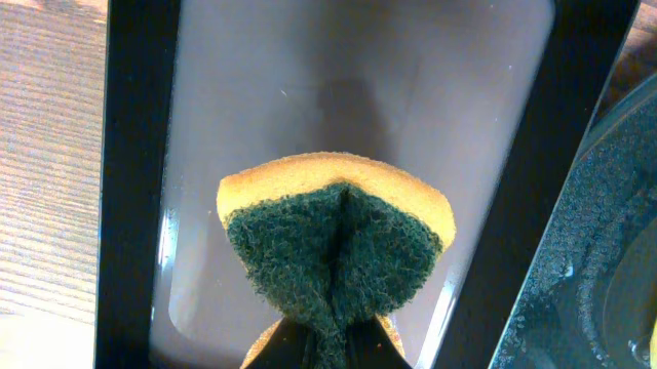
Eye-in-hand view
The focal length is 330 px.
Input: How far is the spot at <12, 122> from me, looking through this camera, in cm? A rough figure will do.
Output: Close to 18 cm.
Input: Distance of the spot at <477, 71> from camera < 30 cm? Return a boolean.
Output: True
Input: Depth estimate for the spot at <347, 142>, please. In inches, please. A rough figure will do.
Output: 7 in.
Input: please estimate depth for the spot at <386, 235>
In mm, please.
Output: It's 78 mm away.
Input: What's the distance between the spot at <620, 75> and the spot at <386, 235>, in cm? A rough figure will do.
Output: About 16 cm, straight-line.
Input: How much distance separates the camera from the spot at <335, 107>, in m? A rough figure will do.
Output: Estimated at 0.17 m.
